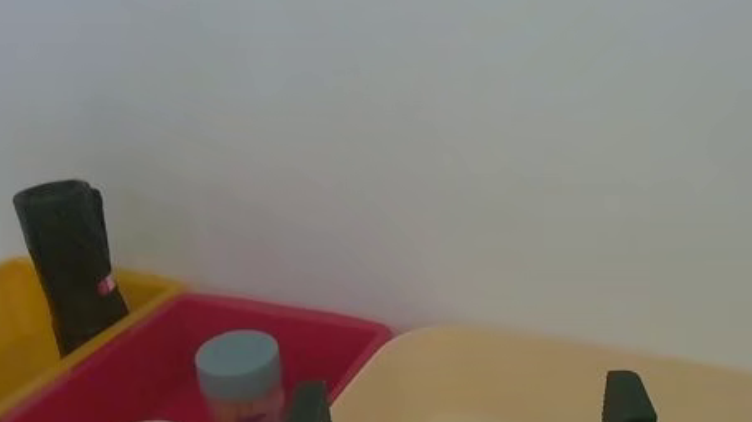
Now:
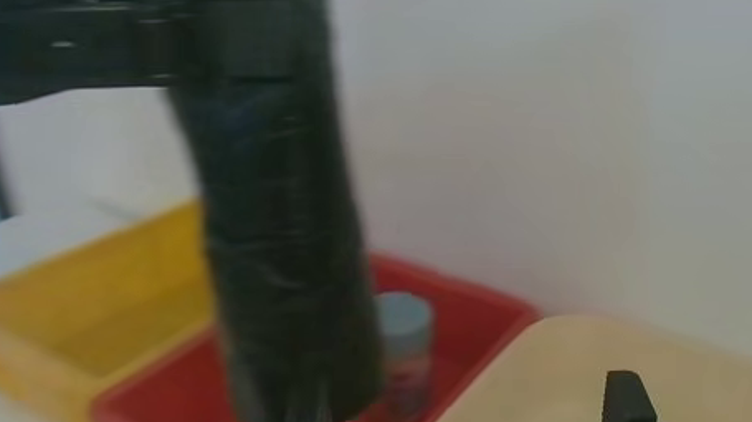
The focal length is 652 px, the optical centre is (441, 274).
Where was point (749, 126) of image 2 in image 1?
[562, 119]
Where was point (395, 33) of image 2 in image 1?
[205, 59]
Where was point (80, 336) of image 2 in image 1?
out of view
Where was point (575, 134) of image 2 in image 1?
[402, 145]
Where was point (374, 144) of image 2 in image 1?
[198, 178]
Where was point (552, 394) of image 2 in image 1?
[417, 411]
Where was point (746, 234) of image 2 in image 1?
[576, 223]
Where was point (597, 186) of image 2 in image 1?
[431, 194]
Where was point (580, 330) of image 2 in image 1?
[435, 340]
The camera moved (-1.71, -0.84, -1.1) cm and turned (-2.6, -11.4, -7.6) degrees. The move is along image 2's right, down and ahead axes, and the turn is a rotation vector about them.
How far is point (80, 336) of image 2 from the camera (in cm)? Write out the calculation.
In image 1: out of view, so can't triangulate
Depth by eye ≈ 52.8 cm
